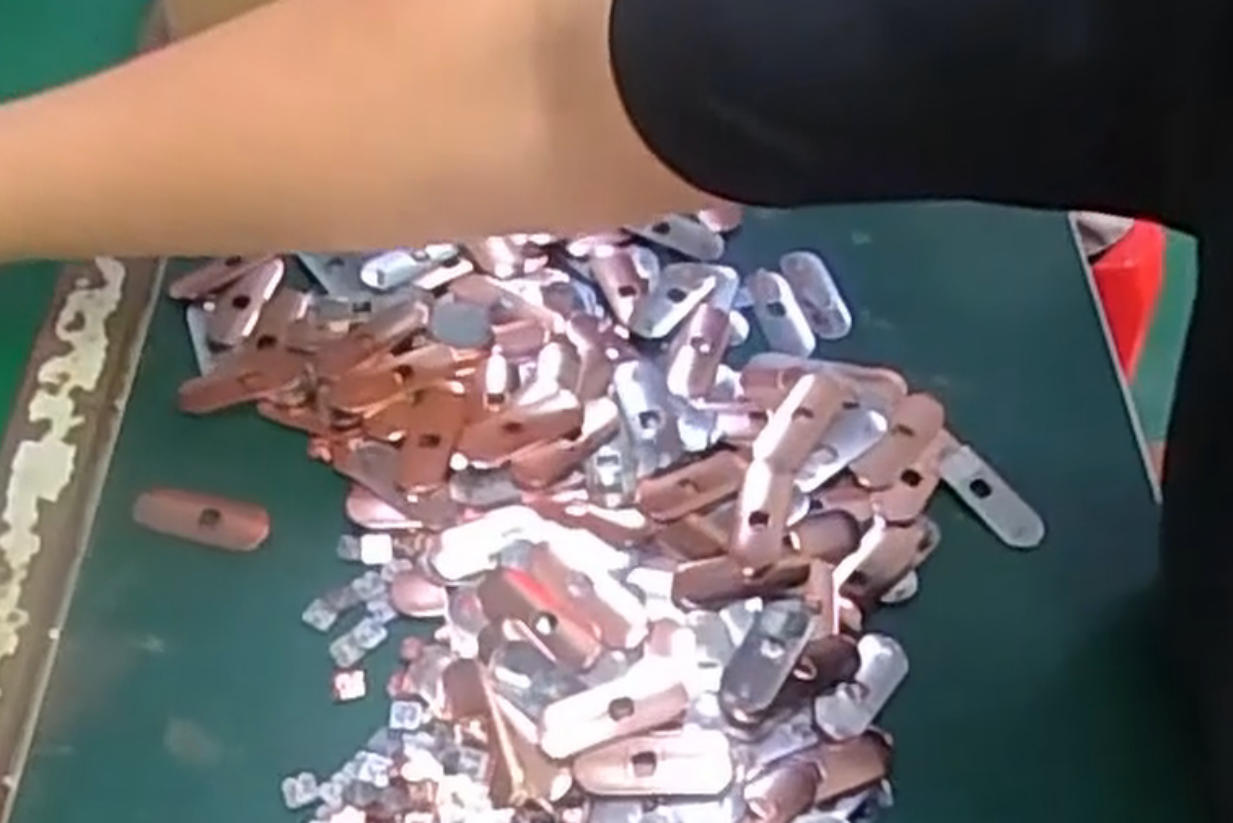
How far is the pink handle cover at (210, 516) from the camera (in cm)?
45.6
